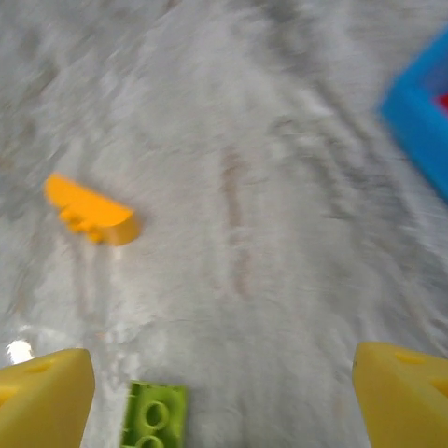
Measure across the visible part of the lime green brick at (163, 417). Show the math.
True span ~ 3.2 cm
Opposite edges: (126, 414), (186, 419)
Span in pixels = sqrt((186 - 126)**2 + (419 - 414)**2) = 60 px
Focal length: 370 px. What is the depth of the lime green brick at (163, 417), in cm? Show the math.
Distance from the camera = focal length * true span / span in pixels = 370 * 3.2 / 60 = 19.7 cm
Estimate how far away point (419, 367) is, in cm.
7.5
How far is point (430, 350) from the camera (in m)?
0.232
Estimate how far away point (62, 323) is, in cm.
22.8
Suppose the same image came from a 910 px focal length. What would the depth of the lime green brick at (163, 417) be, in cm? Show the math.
Distance from the camera = focal length * true span / span in pixels = 910 * 3.2 / 60 = 48.5 cm
